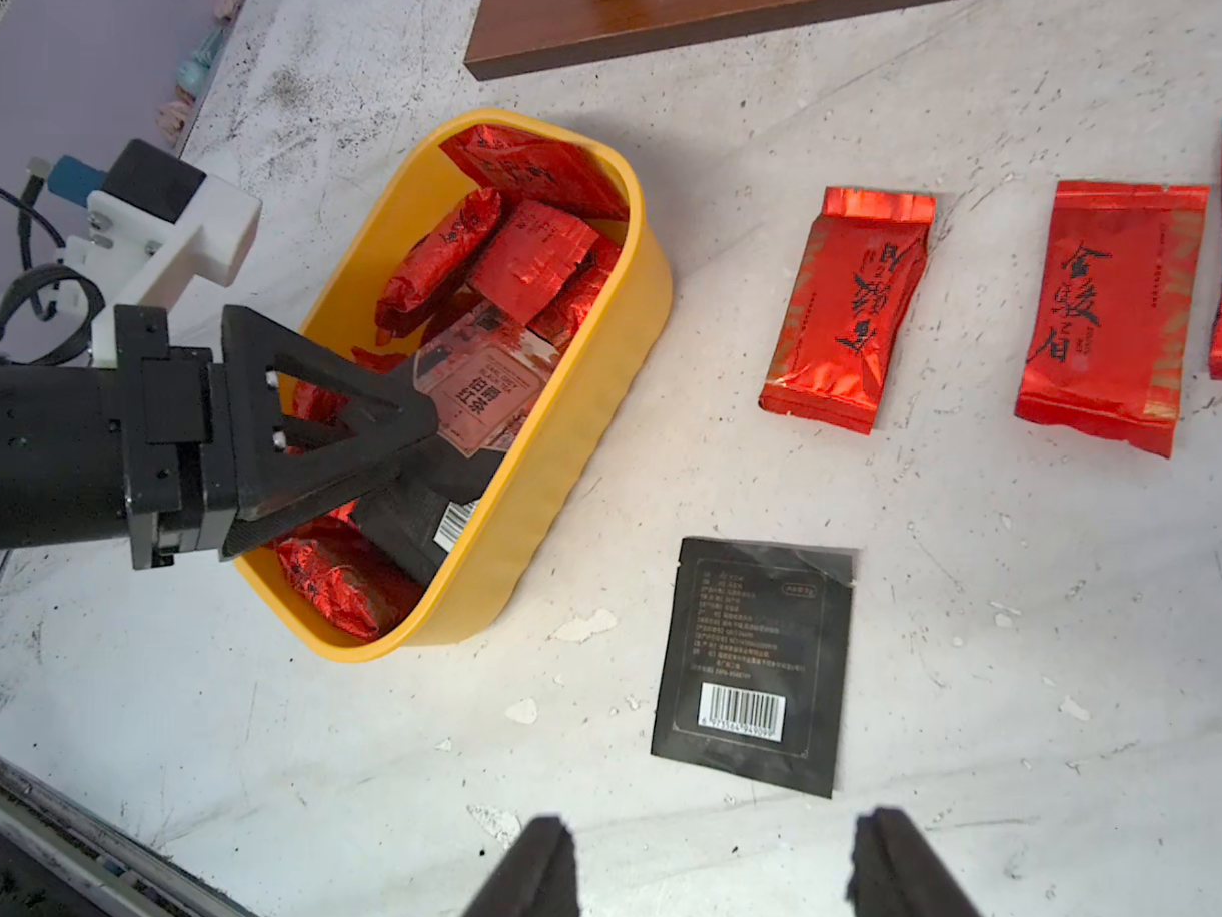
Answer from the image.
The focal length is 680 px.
<question>Is the width of the black square sachet smaller than 0.12 meters? Write 1 for yes and 0 for no.</question>
<answer>1</answer>
<question>In the camera view, which way is the yellow storage box at (463, 601) from the black square sachet: left or right?</question>
<answer>left</answer>
